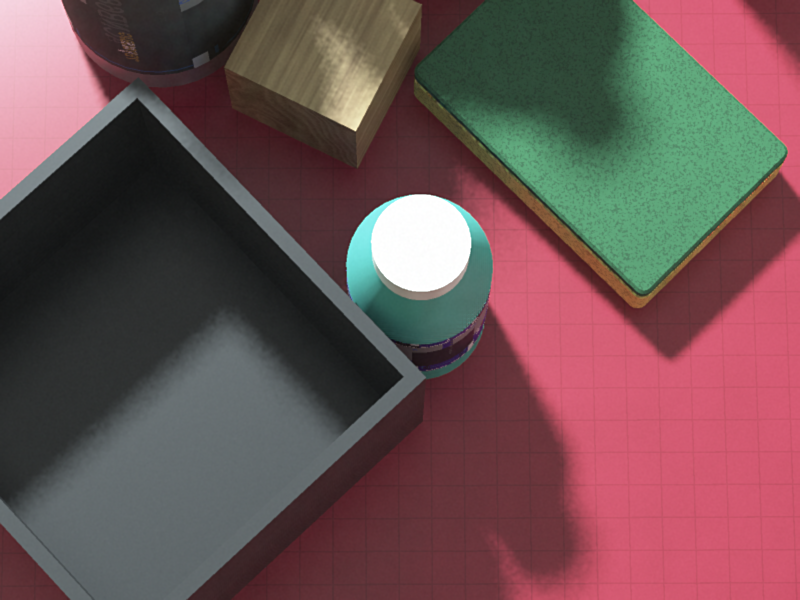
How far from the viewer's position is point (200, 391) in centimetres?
92.4

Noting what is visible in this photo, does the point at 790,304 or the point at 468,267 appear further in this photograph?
the point at 790,304

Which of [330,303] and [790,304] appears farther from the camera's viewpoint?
[790,304]

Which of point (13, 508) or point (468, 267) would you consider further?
point (13, 508)

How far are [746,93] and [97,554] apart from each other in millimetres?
273

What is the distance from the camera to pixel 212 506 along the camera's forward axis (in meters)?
0.916

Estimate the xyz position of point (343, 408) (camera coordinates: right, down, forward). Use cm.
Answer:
(-1.9, 3.6, 92.3)

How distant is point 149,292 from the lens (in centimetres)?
93.1

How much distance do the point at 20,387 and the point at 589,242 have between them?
7.76 inches

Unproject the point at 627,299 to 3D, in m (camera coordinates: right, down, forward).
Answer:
(0.077, 0.000, 0.929)

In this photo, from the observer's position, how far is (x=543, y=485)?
92.1 centimetres

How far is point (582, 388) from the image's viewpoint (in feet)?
3.045

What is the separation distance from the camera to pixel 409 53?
933 millimetres

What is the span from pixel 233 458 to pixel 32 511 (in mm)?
69

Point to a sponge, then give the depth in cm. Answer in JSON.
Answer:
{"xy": [601, 131], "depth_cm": 92.0}

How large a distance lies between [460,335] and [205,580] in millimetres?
115

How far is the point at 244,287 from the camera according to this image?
932mm

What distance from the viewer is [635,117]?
0.921 m
